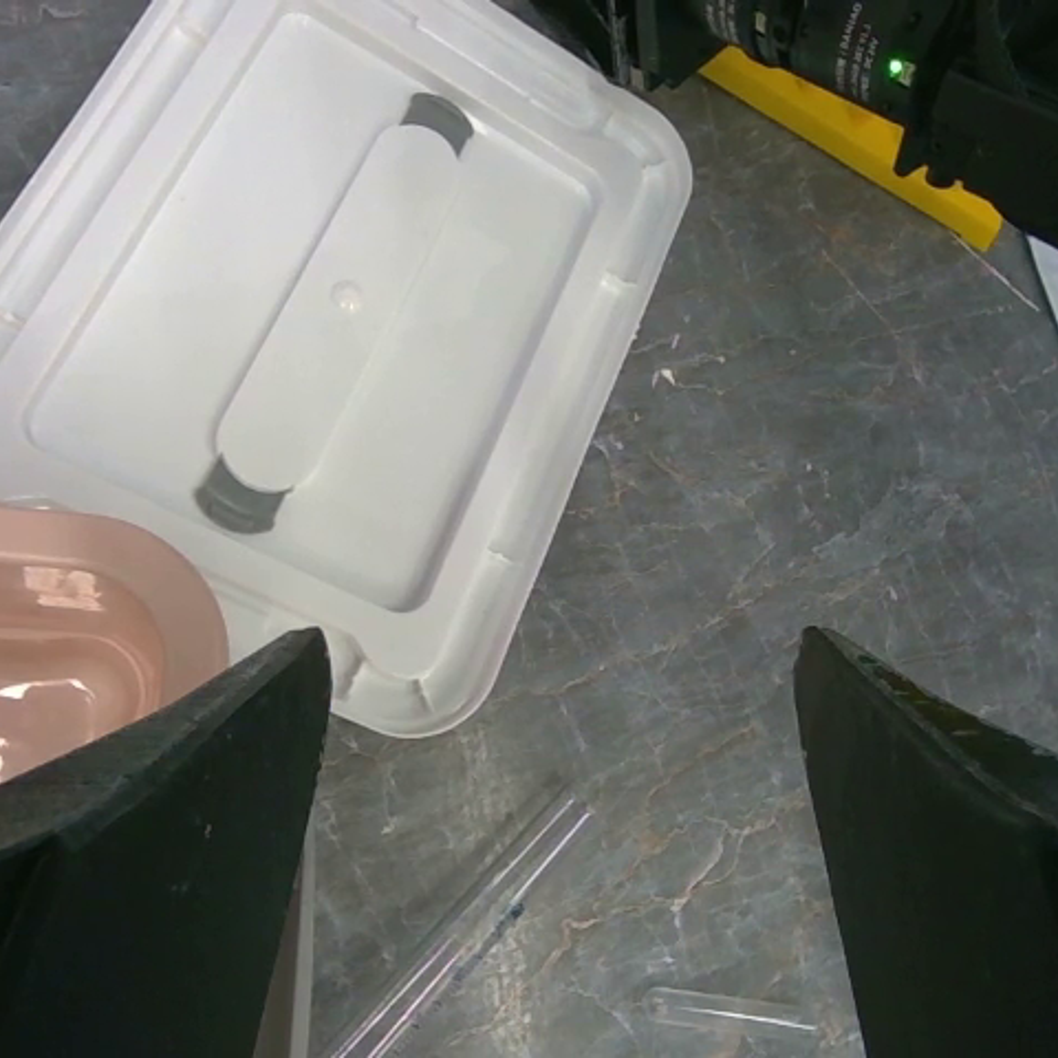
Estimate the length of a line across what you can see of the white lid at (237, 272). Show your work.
Real size ≈ 22.0 cm
Endpoints: (35, 174), (586, 442)
Apparent size = √((586 − 35)² + (442 − 174)²) = 613 px
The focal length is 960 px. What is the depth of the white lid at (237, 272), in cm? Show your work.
Depth = focal length × real size ÷ apparent size = 960 × 22.0 ÷ 613 = 34.5 cm
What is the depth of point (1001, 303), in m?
0.512
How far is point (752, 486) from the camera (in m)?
0.431
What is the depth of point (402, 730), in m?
0.341
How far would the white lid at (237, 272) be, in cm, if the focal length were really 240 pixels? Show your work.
Depth = focal length × real size ÷ apparent size = 240 × 22.0 ÷ 613 = 8.6 cm
